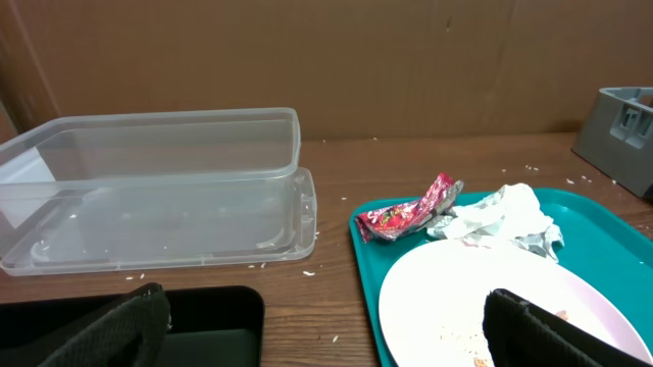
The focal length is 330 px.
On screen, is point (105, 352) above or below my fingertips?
Below

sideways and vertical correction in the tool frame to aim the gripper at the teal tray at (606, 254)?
Right by 29.4 cm; down by 14.6 cm

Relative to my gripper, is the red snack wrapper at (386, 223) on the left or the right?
Right

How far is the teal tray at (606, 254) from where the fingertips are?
Around 38.9 cm

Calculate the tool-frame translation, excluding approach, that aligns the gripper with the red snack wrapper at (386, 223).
Right by 6.5 cm; down by 12.7 cm

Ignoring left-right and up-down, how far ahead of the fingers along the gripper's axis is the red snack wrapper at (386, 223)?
Around 23.8 cm

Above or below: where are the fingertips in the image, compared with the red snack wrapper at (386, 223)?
Below

